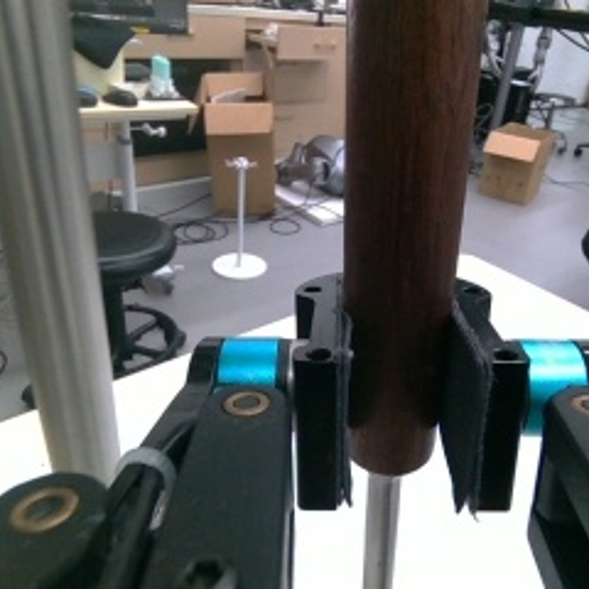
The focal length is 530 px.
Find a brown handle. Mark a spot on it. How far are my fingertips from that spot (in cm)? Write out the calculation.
Where the fingertips would meet: at (382, 330), depth ≈ 11.4 cm
Brown handle: at (413, 50), depth ≈ 7.4 cm
Forward = object depth − fingertip depth = 7.4 − 11.4 = -4.0 cm
Right of the fingertips ≈ 0.1 cm
Down from the fingertips ≈ -4.1 cm
Distance = √(forward² + right² + down²) = √((-4.0)² + 0.1² + (-4.1)²) = 5.7 cm
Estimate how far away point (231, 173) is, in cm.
234.0
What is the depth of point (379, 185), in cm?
8.2
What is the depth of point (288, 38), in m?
2.631
